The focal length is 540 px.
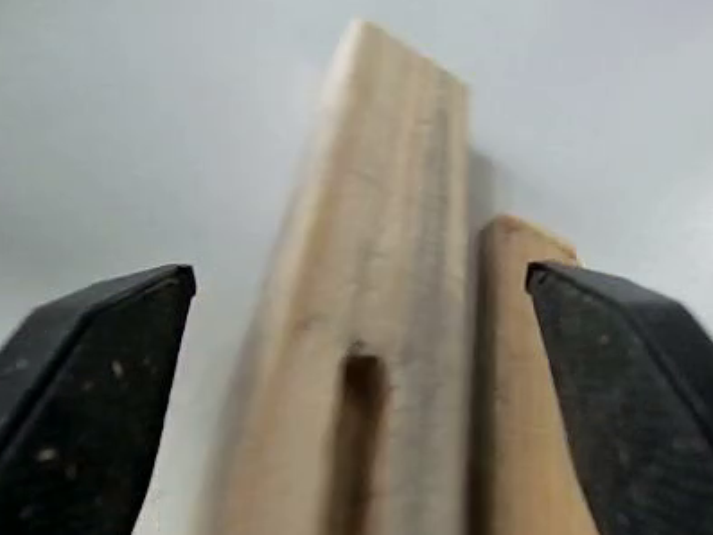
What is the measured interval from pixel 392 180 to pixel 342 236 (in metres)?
0.02

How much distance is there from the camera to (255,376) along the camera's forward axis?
0.10 m

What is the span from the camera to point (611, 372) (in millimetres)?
71

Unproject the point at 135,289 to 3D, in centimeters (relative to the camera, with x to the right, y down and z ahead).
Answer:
(-3.2, 0.3, 8.0)

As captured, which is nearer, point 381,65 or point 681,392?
point 681,392

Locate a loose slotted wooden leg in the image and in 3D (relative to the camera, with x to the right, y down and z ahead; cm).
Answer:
[390,196], at (0.8, -1.7, 13.0)

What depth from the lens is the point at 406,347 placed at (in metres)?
0.11

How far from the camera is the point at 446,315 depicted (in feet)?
0.39

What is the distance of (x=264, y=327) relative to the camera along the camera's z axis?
0.341 feet

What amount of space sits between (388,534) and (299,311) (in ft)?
0.14

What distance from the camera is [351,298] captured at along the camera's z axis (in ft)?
0.36

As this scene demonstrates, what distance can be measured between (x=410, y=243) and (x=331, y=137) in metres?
0.03

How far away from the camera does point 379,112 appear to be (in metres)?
0.14

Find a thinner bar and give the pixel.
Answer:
(525, 505)

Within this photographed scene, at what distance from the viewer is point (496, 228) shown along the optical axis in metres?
0.16

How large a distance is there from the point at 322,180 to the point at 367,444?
0.06 m

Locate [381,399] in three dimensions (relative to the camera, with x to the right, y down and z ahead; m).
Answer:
(0.005, 0.025, 0.103)
